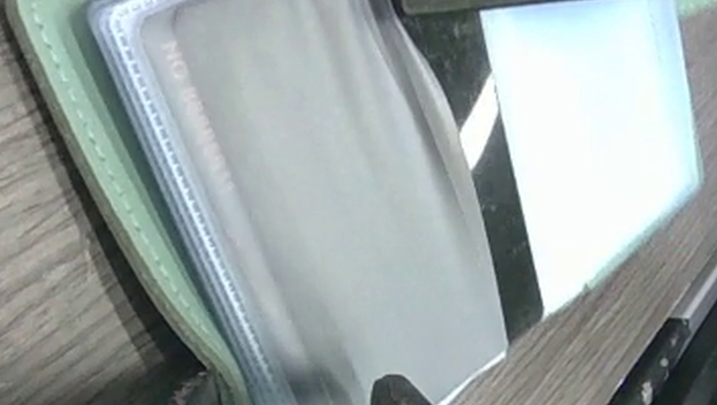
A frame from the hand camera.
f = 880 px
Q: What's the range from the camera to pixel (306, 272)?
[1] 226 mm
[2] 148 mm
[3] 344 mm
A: 2
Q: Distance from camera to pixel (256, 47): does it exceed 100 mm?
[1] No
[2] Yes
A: 2
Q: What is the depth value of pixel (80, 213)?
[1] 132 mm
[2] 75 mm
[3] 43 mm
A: 1
